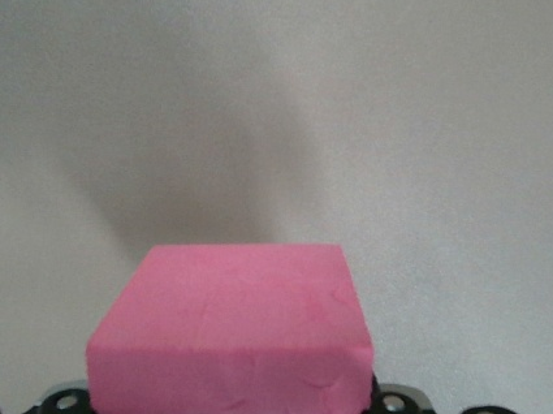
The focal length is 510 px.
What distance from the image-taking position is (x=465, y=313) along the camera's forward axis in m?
0.239

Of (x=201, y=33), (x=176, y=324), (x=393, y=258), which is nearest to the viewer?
(x=176, y=324)

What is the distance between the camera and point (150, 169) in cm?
22.4

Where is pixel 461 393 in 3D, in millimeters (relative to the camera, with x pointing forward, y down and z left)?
(247, 90, -89)

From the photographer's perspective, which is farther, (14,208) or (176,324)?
(14,208)

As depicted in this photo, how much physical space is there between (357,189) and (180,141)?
0.082 metres

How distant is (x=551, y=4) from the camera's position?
21.2 cm

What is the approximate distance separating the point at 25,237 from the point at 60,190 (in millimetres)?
28

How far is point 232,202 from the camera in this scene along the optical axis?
0.746ft

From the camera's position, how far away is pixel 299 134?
22.2 cm

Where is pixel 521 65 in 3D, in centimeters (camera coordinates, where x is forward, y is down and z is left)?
(21.7, -6.2, -10.7)

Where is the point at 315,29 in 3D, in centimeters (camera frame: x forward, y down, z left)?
(21.3, -7.6, -1.7)

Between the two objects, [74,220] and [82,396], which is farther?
[74,220]

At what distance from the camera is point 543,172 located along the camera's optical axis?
0.741 feet

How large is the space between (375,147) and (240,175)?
0.201 feet

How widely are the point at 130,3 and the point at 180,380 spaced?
0.166 metres

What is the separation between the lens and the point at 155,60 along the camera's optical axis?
0.215 metres

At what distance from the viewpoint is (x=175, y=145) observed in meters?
0.222

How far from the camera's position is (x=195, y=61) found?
215 millimetres

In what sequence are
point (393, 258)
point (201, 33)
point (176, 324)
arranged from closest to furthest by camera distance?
point (176, 324)
point (201, 33)
point (393, 258)

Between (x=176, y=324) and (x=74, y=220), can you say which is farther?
(x=74, y=220)

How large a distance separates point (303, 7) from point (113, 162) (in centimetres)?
10.7

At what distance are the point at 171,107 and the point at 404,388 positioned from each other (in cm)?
15.1
